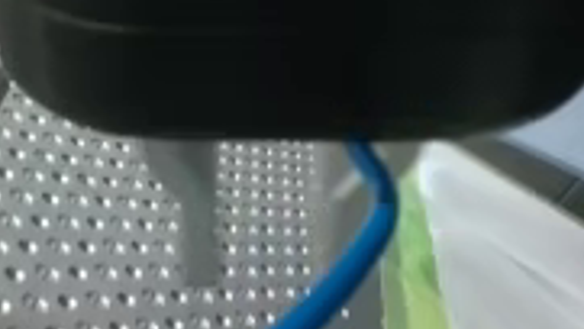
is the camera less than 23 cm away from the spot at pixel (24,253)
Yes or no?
No.

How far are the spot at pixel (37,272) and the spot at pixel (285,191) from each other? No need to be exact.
The distance is about 22 cm.

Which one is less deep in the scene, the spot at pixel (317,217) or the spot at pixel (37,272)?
The spot at pixel (37,272), it seems.

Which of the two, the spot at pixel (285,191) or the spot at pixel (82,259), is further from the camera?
Probably the spot at pixel (285,191).

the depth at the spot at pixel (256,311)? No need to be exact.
Roughly 40 cm from the viewpoint.

